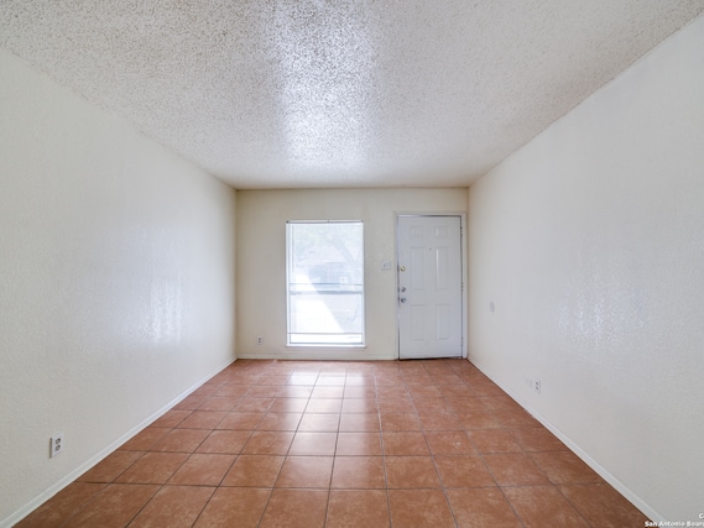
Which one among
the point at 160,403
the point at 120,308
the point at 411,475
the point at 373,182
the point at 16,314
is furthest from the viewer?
the point at 373,182

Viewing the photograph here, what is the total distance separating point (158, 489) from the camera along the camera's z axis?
6.25ft

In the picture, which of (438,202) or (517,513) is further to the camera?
(438,202)

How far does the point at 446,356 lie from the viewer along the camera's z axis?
445cm

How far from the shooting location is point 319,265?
4583 mm

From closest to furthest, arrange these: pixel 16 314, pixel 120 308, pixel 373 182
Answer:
pixel 16 314, pixel 120 308, pixel 373 182

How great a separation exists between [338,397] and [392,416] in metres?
0.64

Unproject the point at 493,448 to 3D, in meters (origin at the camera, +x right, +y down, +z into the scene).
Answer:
(1.03, 1.35, 2.27)

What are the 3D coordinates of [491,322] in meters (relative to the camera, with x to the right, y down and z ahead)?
(1.65, 0.68, 3.65)

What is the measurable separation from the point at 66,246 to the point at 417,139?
8.71 ft

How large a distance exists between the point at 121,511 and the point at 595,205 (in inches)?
131

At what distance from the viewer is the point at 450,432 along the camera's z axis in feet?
8.22

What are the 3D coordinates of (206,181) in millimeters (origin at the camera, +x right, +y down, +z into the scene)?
(-1704, -968, 3660)

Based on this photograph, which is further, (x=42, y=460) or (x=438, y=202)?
(x=438, y=202)

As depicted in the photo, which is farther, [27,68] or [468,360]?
[468,360]

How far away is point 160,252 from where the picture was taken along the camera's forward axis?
9.28ft

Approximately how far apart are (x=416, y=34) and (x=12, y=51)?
203 centimetres

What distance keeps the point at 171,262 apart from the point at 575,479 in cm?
356

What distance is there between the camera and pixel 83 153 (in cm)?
205

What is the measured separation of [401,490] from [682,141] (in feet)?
7.70

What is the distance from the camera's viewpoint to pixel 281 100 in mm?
2097

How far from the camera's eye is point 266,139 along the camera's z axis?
272cm

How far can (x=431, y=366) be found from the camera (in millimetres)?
4126
